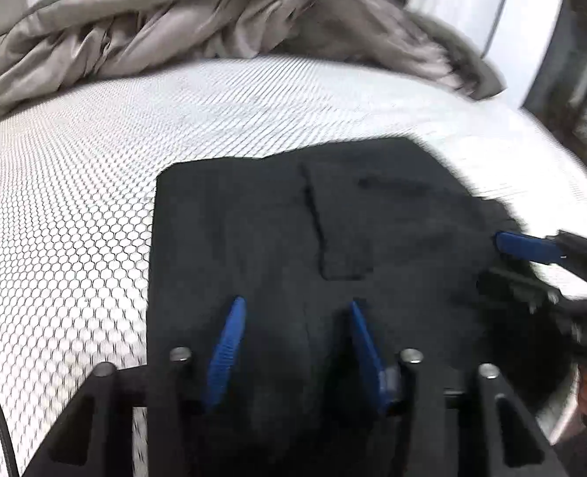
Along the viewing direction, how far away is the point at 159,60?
About 43 cm.
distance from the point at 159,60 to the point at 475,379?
Straight line: 65 cm.
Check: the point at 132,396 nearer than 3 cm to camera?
no
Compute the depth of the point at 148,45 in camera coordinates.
39 cm from the camera.
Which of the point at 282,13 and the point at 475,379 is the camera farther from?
That would be the point at 282,13.
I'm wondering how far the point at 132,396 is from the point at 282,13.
66 cm
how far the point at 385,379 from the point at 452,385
About 2 cm apart.
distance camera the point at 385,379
I'd say 7 cm.
